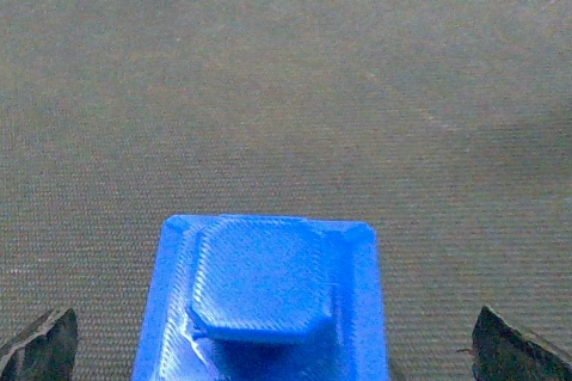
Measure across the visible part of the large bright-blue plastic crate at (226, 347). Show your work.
Real size ≈ 4.3 cm
Edges: (140, 341), (385, 359)
Size in the image = √((385 - 140)² + (359 - 341)²) = 246 px
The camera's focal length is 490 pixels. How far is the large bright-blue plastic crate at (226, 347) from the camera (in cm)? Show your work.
Distance = focal length · real size / size in the image = 490 · 4.3 / 246 = 8.6 cm
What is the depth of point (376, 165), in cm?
20.3
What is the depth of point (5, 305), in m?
0.177
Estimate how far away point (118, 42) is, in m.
0.270
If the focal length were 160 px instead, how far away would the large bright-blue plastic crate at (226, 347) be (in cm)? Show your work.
Distance = focal length · real size / size in the image = 160 · 4.3 / 246 = 2.8 cm
